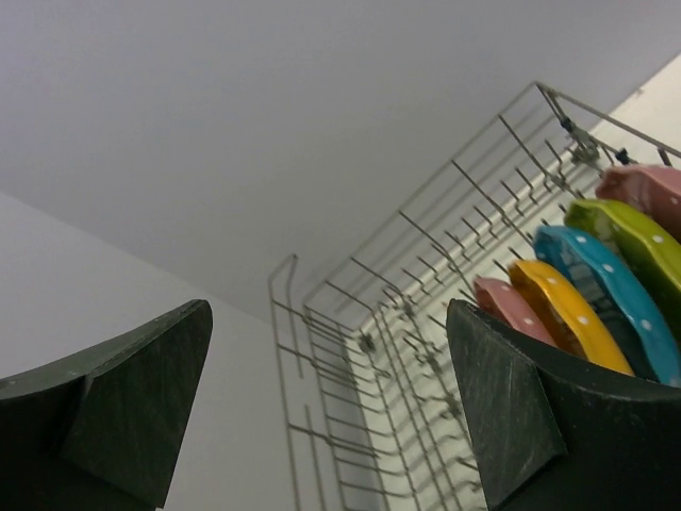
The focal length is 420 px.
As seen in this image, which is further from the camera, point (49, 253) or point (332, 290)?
point (332, 290)

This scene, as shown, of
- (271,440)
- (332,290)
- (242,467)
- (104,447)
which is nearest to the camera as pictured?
(104,447)

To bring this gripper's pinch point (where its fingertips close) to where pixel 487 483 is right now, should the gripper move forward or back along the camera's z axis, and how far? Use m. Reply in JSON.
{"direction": "back", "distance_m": 0.041}

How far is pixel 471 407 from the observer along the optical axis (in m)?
0.121

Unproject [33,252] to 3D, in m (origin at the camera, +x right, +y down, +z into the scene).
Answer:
(-0.386, -0.010, 0.512)

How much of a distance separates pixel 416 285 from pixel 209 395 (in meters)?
0.375

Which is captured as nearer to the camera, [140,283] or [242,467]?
[242,467]

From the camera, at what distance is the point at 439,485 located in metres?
0.529

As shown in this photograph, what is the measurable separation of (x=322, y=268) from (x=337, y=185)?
5.98 inches

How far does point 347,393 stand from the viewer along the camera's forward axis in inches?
24.76

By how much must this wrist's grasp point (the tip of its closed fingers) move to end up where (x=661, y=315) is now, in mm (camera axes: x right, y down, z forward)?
(247, 25, 162)

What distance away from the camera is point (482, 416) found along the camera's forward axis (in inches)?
4.41

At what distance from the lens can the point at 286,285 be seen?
2.263ft

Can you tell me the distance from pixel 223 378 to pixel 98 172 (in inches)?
12.86

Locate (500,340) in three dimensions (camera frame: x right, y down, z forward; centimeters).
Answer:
(3.8, 1.9, 10.0)

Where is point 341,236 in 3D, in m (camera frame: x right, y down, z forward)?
(-0.004, -0.038, 0.666)

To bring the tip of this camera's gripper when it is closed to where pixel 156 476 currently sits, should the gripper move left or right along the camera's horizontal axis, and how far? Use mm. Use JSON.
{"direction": "left", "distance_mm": 43}

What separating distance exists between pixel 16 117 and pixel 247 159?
27.0cm

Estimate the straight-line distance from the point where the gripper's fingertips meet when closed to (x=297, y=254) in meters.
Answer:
0.529

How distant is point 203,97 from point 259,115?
0.070 meters

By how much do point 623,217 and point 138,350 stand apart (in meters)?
0.364

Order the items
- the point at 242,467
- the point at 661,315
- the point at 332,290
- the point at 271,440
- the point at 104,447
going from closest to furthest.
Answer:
the point at 104,447 → the point at 661,315 → the point at 242,467 → the point at 271,440 → the point at 332,290

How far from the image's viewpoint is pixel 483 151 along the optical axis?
0.620 meters

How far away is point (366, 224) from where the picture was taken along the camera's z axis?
2.169 ft

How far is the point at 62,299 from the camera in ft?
1.639

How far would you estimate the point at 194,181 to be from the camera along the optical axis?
22.47 inches
